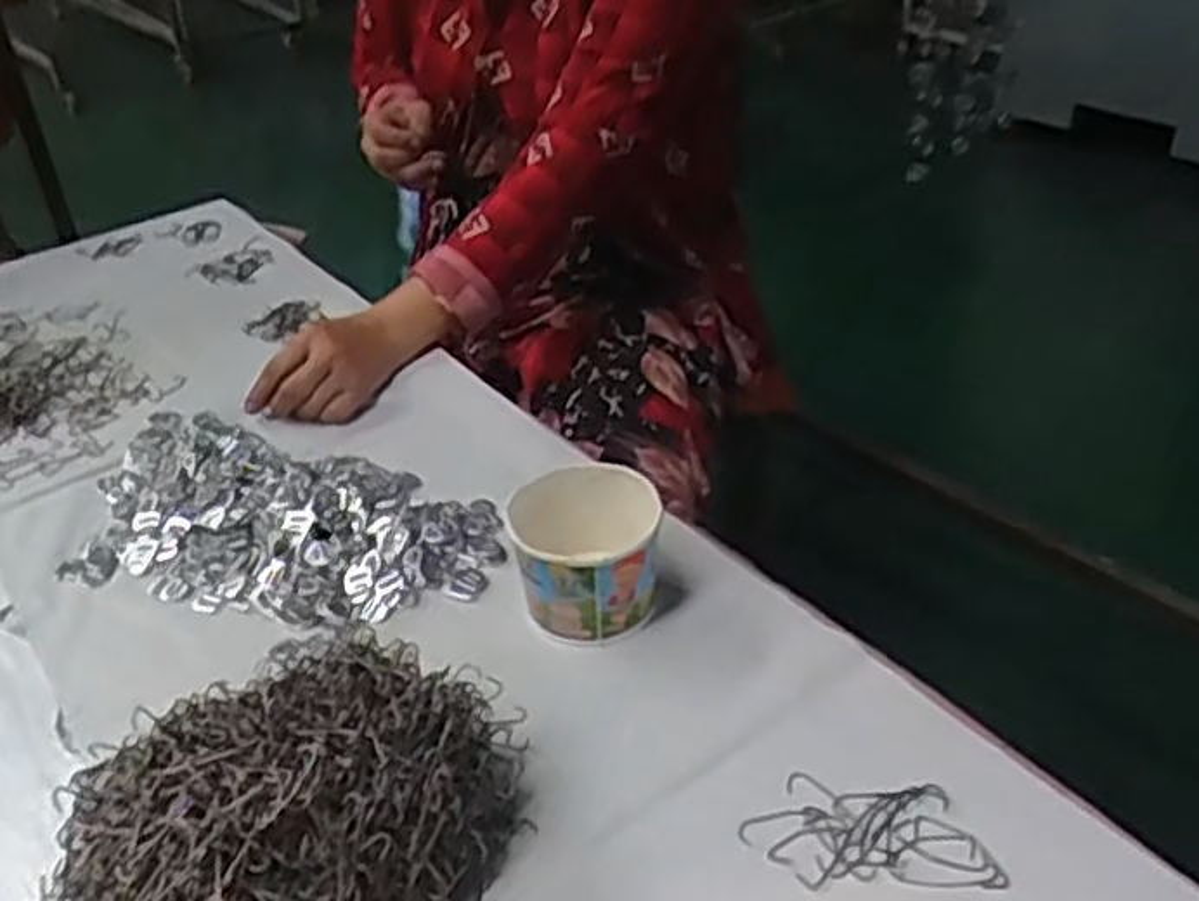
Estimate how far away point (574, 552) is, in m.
0.638
